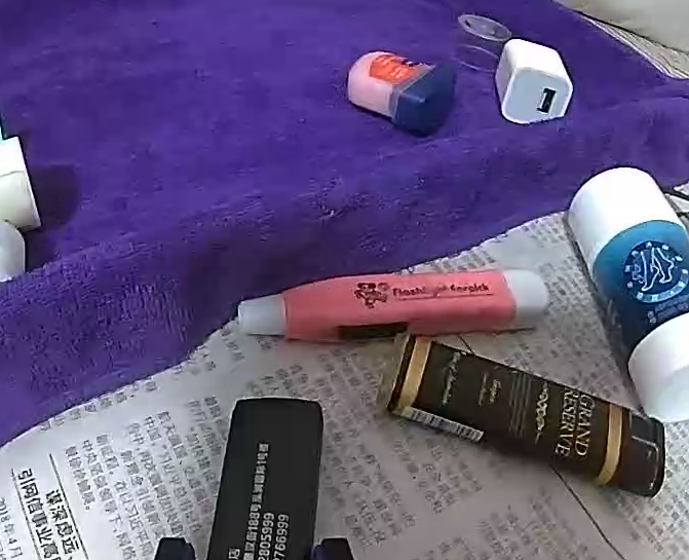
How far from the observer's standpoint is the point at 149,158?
20.1 centimetres

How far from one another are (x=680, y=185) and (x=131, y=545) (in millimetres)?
265

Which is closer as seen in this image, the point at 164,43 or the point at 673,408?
the point at 673,408

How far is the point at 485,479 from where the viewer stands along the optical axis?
0.480 feet

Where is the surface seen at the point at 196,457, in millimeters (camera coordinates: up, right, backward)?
(-41, -34, -138)

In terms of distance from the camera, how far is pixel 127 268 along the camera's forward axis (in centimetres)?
13.0

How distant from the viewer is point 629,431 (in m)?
0.150

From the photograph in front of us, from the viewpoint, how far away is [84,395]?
140 mm

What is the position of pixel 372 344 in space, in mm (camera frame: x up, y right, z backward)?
(-17, 7, -168)

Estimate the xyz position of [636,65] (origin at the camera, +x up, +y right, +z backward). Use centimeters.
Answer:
(10.4, 13.6, -26.0)

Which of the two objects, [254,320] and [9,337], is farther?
[254,320]

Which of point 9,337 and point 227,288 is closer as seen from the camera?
point 9,337

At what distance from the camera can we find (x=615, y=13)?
38.9 cm

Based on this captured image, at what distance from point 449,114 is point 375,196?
10.5 cm

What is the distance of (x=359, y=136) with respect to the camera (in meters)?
0.226

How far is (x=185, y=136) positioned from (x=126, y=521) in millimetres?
136

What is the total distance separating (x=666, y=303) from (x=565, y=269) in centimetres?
5.0

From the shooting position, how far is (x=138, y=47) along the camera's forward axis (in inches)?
10.08

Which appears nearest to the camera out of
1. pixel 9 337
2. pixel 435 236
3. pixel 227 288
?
pixel 9 337

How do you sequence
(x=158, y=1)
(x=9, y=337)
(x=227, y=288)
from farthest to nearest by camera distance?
(x=158, y=1) → (x=227, y=288) → (x=9, y=337)

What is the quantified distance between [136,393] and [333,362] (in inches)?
2.01

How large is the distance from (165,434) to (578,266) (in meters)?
0.145

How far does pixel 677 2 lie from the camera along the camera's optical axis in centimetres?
37.7
